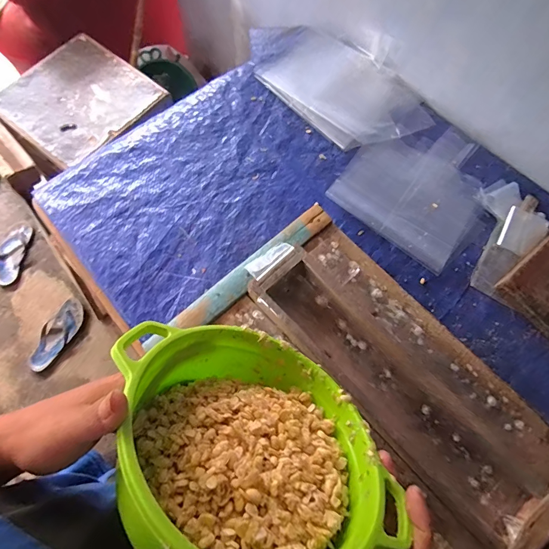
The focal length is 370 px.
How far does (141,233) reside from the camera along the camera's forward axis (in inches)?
23.51

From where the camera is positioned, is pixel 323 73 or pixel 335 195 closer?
pixel 335 195

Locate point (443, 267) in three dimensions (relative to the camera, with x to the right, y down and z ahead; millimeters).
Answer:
(270, -12, 592)

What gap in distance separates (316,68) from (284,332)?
549mm

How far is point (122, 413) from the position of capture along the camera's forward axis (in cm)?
22.7

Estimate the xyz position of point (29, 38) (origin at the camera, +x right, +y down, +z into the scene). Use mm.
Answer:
(-756, -728, 1145)

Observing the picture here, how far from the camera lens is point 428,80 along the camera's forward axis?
70.9 centimetres

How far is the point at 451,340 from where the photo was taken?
489mm

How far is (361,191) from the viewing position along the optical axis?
25.39 inches

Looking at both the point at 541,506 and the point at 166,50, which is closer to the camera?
the point at 541,506

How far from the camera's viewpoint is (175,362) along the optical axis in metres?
0.326

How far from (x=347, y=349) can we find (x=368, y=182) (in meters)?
0.322

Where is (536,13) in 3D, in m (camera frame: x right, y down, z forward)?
(0.377, -0.376, 0.534)

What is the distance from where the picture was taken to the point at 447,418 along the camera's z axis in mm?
449

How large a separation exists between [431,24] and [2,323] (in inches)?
65.62

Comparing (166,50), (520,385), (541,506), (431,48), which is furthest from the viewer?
(166,50)

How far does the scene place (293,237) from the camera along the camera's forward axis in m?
0.527

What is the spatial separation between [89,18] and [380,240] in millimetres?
1119

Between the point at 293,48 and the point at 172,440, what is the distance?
76.2cm

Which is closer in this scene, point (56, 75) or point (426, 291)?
point (426, 291)

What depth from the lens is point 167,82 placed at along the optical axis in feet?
4.123

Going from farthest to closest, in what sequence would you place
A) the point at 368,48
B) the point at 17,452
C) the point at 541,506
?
1. the point at 368,48
2. the point at 541,506
3. the point at 17,452

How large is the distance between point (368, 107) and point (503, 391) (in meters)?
0.537
